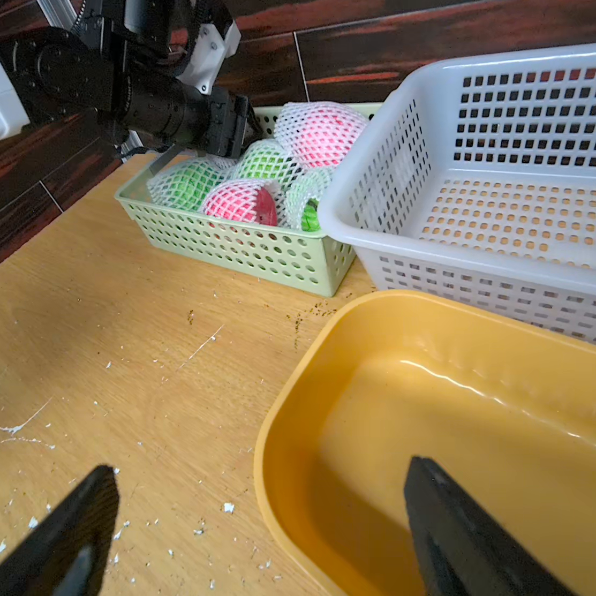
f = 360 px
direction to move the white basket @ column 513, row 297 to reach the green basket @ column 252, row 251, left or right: left
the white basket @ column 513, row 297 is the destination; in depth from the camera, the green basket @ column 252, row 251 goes closer
